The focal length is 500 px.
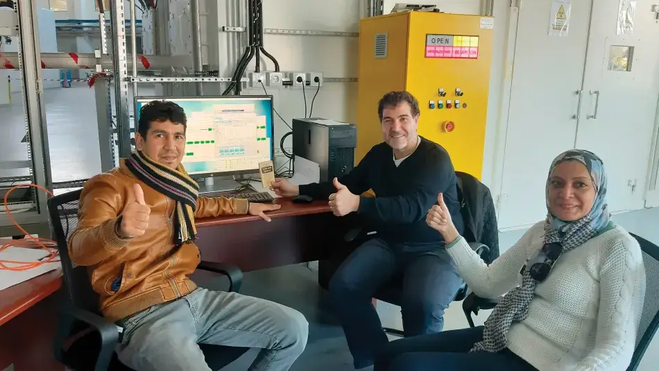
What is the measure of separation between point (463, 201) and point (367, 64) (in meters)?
1.46

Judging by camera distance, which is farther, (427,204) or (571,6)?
(571,6)

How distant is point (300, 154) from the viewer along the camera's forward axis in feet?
9.09

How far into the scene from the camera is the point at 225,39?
3.01 meters

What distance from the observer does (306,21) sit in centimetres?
323

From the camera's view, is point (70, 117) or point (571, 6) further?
point (70, 117)

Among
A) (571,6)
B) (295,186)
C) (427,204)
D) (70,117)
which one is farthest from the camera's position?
(70,117)

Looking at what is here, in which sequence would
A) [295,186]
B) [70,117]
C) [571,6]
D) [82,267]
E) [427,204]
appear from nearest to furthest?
[82,267] < [427,204] < [295,186] < [571,6] < [70,117]

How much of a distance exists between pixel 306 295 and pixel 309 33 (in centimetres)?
165

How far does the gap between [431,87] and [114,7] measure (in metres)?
1.83

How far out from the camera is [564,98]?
4043 mm

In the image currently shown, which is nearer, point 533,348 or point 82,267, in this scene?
point 533,348

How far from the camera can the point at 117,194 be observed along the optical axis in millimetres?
1524

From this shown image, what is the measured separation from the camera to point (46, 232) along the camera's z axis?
219cm

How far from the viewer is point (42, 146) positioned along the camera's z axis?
2.18 metres

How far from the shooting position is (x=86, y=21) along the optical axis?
36.6 ft

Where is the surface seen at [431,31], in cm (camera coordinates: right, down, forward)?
(61, -92, 301)

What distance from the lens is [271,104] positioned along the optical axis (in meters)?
2.53

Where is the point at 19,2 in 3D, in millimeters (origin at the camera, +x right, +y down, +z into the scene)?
(-1253, -739, 2027)

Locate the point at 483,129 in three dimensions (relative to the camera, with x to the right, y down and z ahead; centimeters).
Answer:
(105, -38, 340)

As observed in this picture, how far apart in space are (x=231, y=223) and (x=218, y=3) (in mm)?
1510

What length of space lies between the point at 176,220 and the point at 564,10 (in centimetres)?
350

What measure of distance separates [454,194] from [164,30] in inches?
132
